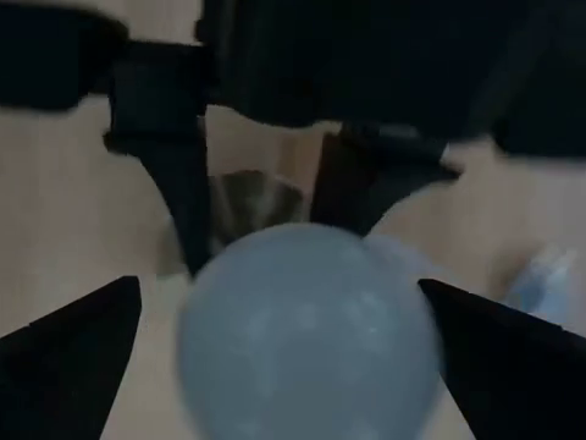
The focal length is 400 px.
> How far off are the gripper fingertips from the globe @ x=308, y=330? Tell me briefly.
The globe @ x=308, y=330 sits 28 mm from the gripper's fingertips.
